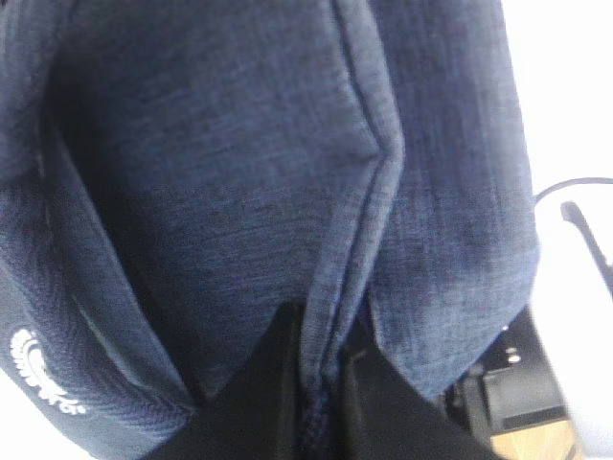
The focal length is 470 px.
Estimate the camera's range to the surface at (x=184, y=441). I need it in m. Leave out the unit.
0.065

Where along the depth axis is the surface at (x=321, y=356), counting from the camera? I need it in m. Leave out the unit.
0.094

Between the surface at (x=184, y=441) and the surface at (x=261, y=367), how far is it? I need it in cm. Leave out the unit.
2.4

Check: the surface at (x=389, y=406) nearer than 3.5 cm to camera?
no

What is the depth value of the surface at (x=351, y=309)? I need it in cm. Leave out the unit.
9.7

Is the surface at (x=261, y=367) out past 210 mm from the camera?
no

